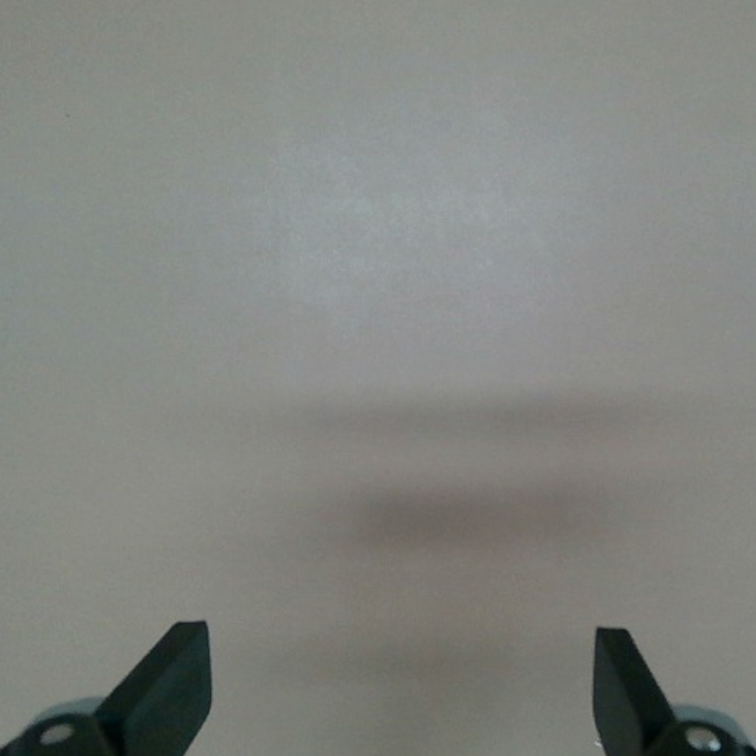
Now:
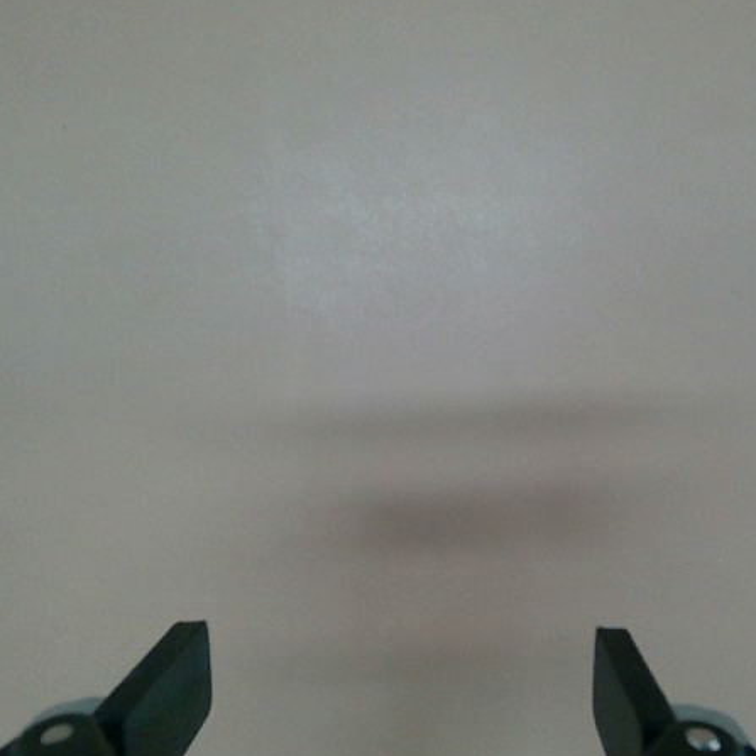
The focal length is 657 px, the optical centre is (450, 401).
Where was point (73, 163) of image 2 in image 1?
[76, 152]
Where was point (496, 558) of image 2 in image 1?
[495, 560]
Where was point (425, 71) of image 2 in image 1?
[434, 67]
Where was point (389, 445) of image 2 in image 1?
[390, 444]
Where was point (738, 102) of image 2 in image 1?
[749, 106]
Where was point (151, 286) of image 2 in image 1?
[153, 278]
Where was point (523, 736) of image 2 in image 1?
[518, 739]
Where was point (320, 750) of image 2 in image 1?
[314, 748]
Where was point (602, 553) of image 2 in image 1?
[602, 557]
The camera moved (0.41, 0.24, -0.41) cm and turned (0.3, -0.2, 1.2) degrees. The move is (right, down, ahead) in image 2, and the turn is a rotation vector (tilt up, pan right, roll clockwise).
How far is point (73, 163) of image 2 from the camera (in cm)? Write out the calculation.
Same point in image 1: (76, 152)
Lens distortion: small
With the camera's turn undone = (76, 152) rotated by (-0.3, 0.2, -1.2) degrees = (75, 164)
Parallax in x = 75 − 73 = 2 px, too small to triangulate
Estimated depth ≈ 51.2 cm
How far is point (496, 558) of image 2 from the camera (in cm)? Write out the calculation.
Same point in image 1: (495, 560)
Lens distortion: small
With the camera's turn undone = (495, 560) rotated by (-0.3, 0.2, -1.2) degrees = (501, 563)
Parallax in x = 501 − 496 = 5 px, too small to triangulate
Estimated depth ≈ 56.2 cm
